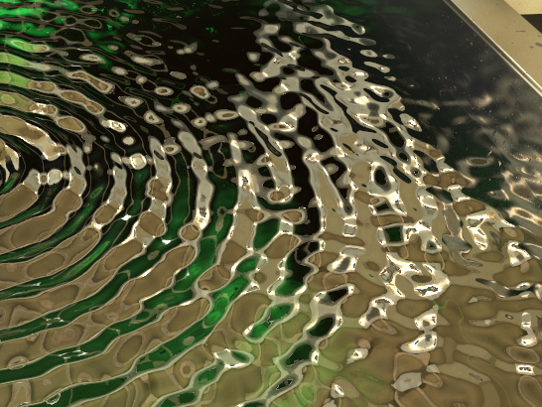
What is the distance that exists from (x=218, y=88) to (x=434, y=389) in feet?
1.86

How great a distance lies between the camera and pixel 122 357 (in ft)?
2.67

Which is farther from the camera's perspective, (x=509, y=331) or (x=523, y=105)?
(x=523, y=105)

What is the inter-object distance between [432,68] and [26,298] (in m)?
0.75

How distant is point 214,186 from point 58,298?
0.26 meters

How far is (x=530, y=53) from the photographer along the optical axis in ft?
3.85

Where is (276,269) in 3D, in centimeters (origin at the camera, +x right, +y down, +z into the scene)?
(1, 7, 94)

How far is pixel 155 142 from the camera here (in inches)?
43.1

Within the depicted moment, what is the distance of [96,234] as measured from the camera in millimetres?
946

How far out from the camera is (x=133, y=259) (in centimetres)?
92

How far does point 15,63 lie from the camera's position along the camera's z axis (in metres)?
1.21

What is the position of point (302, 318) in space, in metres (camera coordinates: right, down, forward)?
(0.03, 0.12, 0.88)

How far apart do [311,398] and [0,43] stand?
28.7 inches

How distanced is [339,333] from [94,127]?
440mm

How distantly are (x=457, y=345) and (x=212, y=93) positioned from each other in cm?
51

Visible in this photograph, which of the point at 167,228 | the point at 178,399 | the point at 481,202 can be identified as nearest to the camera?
the point at 178,399

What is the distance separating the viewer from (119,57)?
49.9 inches

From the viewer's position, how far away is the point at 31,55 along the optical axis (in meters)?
1.24

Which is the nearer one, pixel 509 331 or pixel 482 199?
pixel 509 331

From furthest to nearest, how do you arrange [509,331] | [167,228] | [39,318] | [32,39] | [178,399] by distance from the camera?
[32,39]
[167,228]
[509,331]
[39,318]
[178,399]

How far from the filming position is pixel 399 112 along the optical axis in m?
1.23

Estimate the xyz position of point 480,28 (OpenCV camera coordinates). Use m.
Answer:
(0.29, -0.24, 1.22)

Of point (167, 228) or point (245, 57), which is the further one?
point (245, 57)
